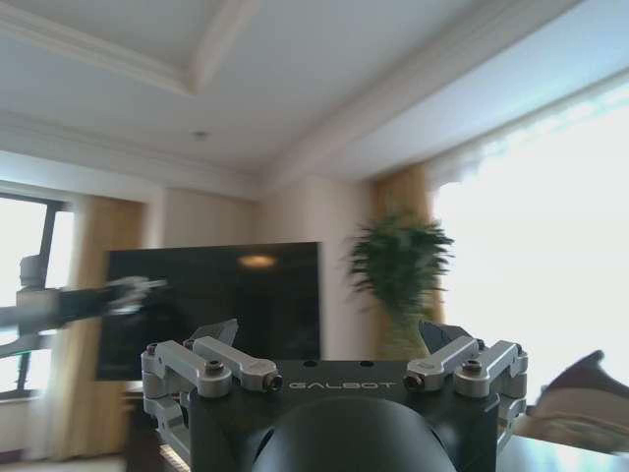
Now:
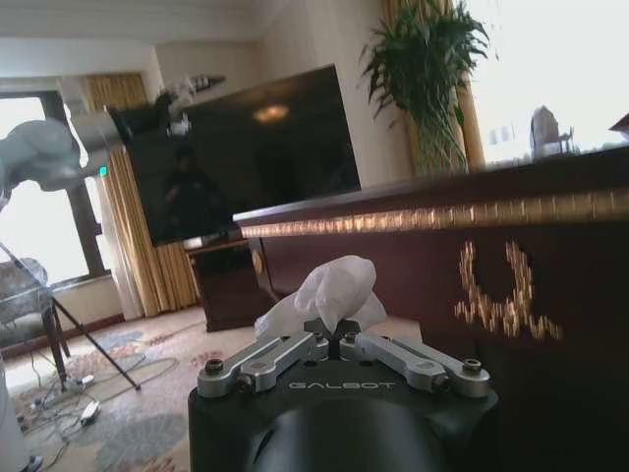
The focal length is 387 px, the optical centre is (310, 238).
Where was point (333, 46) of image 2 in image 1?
[323, 225]
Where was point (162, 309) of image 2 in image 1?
[75, 453]
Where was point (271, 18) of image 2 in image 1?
[274, 188]
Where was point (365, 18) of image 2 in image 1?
[355, 206]
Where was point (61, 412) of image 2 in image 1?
out of view
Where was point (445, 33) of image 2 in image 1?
[419, 243]
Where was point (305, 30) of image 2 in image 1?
[300, 206]
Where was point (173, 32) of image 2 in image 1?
[183, 181]
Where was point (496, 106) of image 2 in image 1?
[464, 310]
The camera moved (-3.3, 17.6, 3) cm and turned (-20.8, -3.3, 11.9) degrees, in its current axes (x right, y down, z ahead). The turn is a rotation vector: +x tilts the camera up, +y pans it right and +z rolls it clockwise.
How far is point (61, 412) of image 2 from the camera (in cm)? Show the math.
In image 1: out of view, so can't triangulate
Depth ~ 192.7 cm
